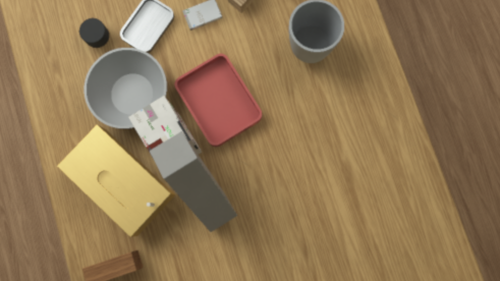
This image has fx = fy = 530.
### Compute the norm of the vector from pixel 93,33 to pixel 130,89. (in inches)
4.0 inches

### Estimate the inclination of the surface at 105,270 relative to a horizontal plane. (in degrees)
0°

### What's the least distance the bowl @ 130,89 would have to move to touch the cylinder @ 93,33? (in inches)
1.5 inches

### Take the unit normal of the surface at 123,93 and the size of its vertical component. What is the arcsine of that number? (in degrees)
90°

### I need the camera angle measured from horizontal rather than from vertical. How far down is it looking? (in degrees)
82°

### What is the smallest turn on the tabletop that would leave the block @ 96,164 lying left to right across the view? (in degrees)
42°

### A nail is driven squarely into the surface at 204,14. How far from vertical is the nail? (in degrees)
0°

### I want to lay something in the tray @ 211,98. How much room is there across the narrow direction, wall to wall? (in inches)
3.3 inches

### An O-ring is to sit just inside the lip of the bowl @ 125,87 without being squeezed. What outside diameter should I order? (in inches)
4.4 inches

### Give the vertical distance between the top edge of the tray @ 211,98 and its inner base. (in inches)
0.6 inches

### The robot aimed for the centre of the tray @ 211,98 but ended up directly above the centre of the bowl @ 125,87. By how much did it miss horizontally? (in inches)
5.2 inches

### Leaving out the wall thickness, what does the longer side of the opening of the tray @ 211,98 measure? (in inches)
4.4 inches

